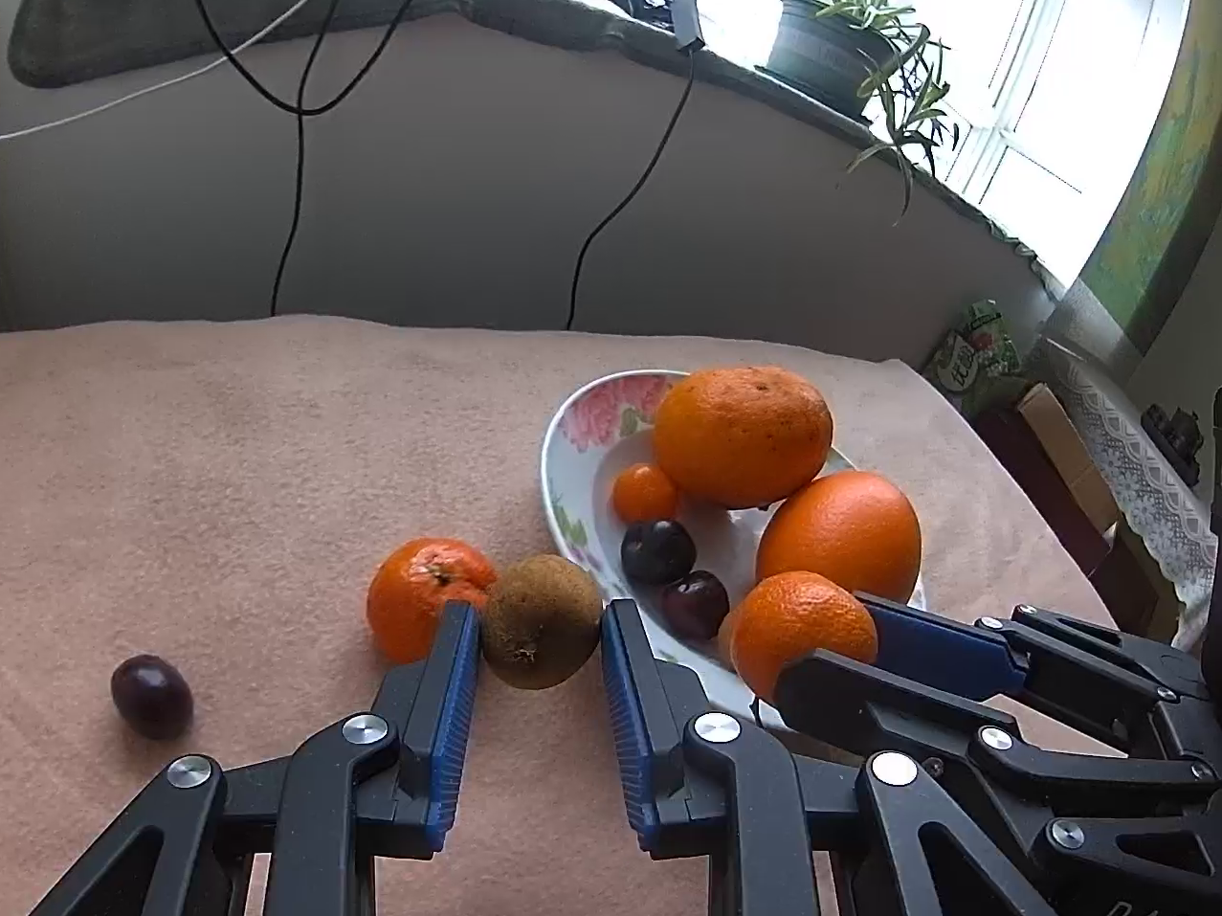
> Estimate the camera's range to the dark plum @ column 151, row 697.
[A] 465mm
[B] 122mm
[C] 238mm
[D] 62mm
B
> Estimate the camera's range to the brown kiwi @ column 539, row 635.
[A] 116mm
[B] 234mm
A
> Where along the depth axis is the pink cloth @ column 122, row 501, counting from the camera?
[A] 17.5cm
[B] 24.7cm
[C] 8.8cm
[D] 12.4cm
A
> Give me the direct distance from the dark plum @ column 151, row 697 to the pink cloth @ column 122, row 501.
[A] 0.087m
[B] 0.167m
A
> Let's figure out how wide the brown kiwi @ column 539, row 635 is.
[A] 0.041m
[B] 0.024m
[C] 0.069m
B
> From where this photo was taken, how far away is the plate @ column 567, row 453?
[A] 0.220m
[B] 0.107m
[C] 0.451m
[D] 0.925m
A
